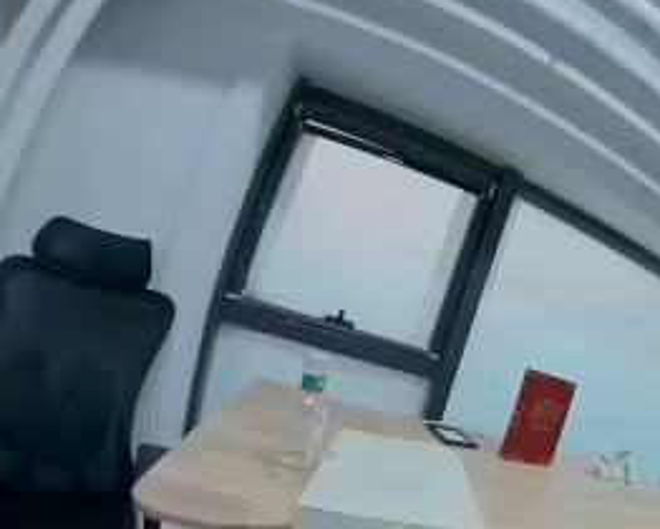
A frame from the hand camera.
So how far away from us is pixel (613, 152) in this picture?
Pixel (613, 152) is at a depth of 4.1 ft.

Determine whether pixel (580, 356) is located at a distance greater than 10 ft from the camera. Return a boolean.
false

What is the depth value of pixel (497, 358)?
Seen from the camera, pixel (497, 358) lies at a depth of 4.9 ft.

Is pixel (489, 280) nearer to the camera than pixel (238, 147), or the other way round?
Looking at pixel (238, 147) and pixel (489, 280), the camera sits closer to pixel (238, 147).

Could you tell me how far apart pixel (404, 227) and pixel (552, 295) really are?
Pixel (404, 227) and pixel (552, 295) sit about 2.4 ft from each other.

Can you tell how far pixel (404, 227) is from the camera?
Measured from the camera, pixel (404, 227) is 5.1 ft away.

